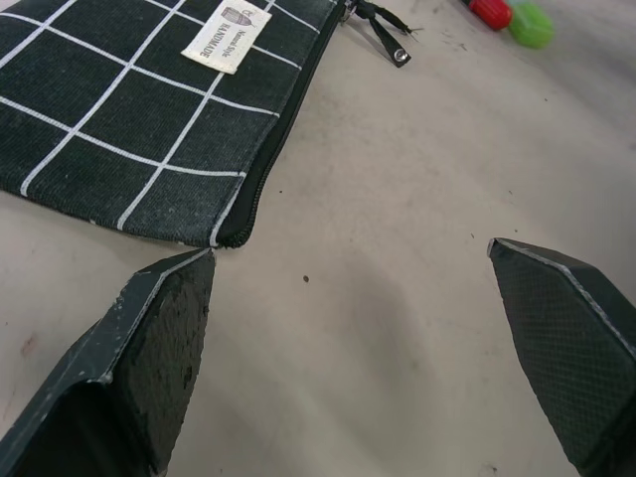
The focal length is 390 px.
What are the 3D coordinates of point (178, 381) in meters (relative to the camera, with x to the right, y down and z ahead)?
(-0.027, 0.028, 0.075)

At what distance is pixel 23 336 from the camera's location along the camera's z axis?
0.104m

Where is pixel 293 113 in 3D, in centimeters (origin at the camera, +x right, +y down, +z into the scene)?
(-1.1, -5.4, 16.8)

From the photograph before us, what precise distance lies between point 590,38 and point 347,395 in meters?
0.350

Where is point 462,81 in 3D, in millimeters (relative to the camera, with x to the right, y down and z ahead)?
(85, -93, 231)

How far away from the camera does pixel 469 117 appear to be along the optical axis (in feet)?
0.702

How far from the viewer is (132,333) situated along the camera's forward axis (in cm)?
6.0

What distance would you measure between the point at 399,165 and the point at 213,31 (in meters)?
0.102

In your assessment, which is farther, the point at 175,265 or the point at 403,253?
the point at 403,253

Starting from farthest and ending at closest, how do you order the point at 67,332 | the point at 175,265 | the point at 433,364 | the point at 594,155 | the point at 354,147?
1. the point at 594,155
2. the point at 354,147
3. the point at 433,364
4. the point at 67,332
5. the point at 175,265

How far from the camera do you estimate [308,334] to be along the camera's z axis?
0.127 m

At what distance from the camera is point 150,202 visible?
0.125 m

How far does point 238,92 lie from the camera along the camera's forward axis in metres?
0.160

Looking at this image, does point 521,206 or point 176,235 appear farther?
point 521,206

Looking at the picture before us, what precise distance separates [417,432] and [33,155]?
0.485 feet

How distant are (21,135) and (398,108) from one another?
0.524 feet

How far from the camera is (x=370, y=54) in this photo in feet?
0.715

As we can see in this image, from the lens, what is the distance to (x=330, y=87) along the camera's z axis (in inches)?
7.58

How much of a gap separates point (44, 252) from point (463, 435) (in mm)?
140

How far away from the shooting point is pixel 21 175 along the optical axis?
118 millimetres

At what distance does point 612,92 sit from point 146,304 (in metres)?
0.336

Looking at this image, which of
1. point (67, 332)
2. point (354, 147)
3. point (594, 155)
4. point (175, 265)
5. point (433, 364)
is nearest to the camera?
point (175, 265)
